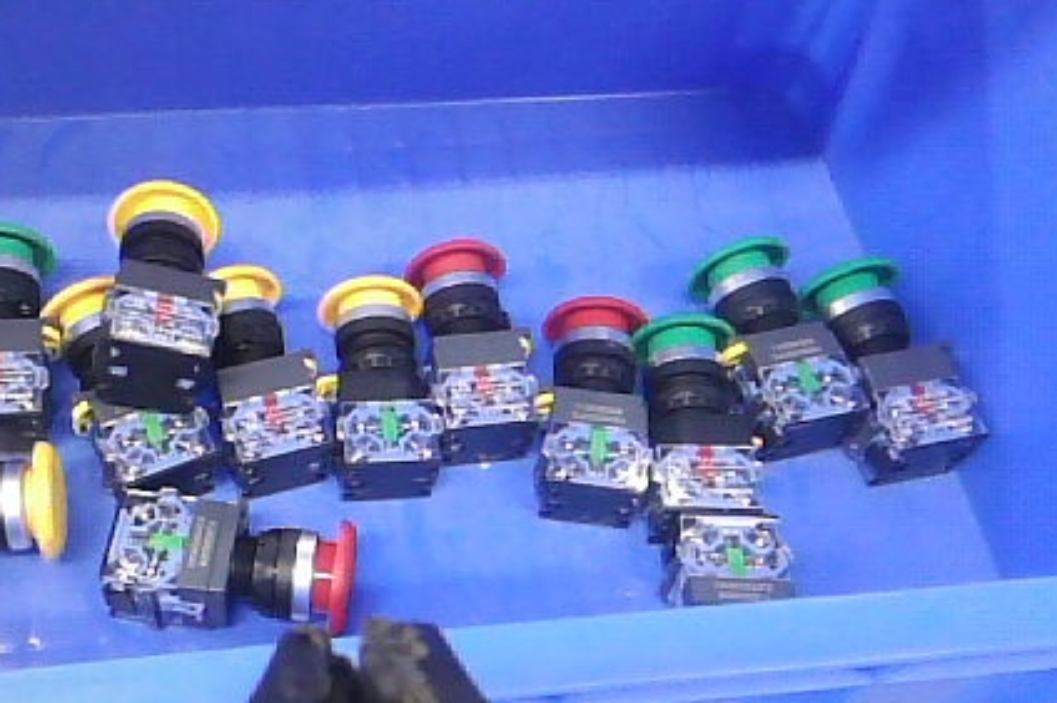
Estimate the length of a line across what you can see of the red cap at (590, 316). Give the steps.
Real size ~ 3.4 cm
Opposite edges: (545, 323), (641, 310)
Size in pixels = sqrt((641 - 545)**2 + (323 - 310)**2) = 97 px
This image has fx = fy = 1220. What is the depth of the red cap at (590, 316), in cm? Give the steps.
Distance from the camera = focal length * real size / size in pixels = 1220 * 3.4 / 97 = 42.8 cm
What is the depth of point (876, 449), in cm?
43.0
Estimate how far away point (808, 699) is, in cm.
28.3
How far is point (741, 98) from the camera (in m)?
0.540
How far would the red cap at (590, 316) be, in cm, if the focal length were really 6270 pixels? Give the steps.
Distance from the camera = focal length * real size / size in pixels = 6270 * 3.4 / 97 = 219.8 cm
